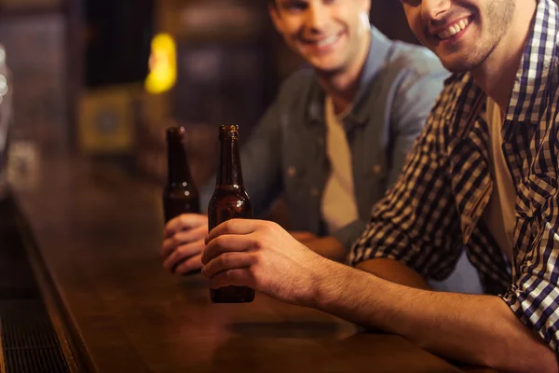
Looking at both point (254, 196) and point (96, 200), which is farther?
point (96, 200)

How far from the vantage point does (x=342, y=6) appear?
195 cm

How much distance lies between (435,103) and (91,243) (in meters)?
0.93

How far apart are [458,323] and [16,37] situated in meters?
6.68

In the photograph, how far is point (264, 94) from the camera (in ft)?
28.2

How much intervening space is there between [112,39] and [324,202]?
6.01 meters

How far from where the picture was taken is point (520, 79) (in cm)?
124

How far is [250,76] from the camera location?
28.2ft

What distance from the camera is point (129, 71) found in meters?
7.51

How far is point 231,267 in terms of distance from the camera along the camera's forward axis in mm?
1147

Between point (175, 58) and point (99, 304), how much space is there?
7.40 metres

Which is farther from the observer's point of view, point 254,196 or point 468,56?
point 254,196

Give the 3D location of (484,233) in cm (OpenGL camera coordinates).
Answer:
(38, -9, -149)

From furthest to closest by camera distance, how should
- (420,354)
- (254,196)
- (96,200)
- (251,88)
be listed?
(251,88) > (96,200) > (254,196) > (420,354)

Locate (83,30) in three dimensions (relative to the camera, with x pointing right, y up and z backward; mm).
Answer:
(-1807, 1438, -7305)

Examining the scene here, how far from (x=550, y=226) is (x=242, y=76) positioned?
7.70 metres

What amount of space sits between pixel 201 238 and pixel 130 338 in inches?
16.1

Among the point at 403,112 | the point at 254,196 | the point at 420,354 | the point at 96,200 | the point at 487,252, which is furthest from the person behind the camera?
the point at 96,200

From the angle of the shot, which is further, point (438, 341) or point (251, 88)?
point (251, 88)

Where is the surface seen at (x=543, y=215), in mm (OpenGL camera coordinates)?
(374, -42, -1124)

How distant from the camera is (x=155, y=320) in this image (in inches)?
47.9

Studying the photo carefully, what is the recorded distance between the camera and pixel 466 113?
149 centimetres

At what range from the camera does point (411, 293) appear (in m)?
1.12
